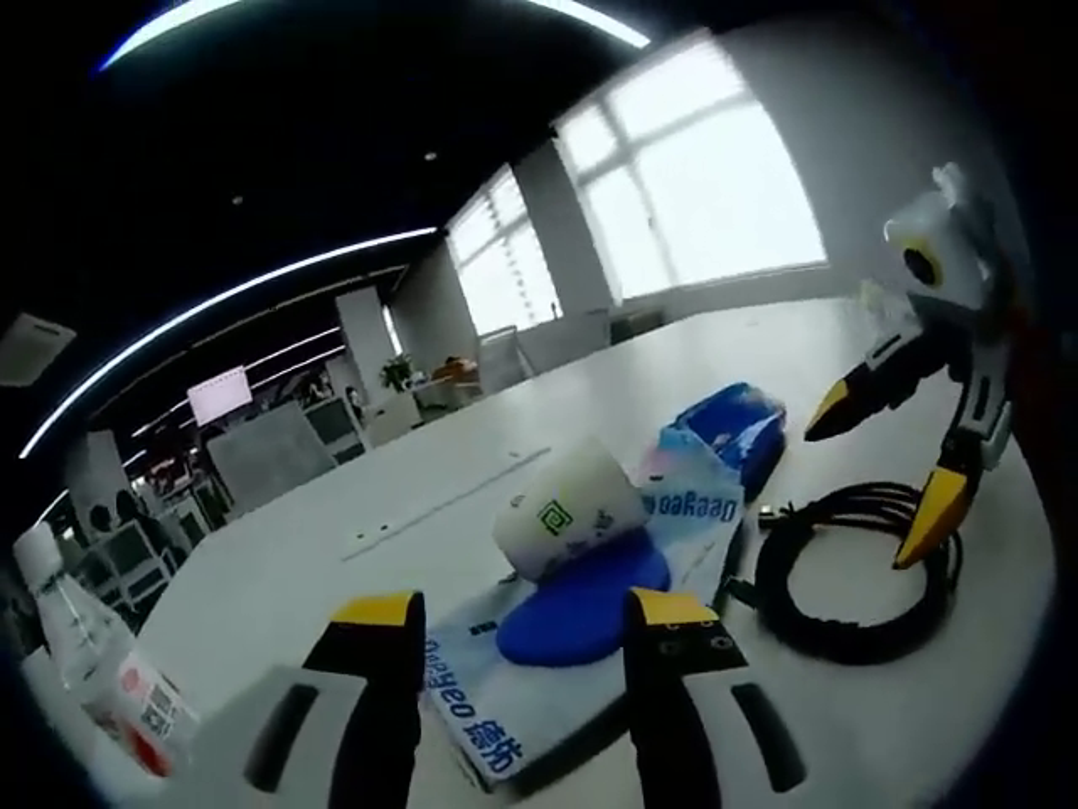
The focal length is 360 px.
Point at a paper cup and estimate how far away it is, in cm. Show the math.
Location: (581, 501)
Edge pixels: (499, 547), (625, 476)
Size in pixels = √((625 - 499)² + (547 - 476)²) = 145 px
Actual size ≈ 8.3 cm
Depth = focal length · actual size / size in pixels = 360 · 8.3 / 145 = 20.6 cm
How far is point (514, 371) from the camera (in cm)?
268.4
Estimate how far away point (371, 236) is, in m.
3.59
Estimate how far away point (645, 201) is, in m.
2.03
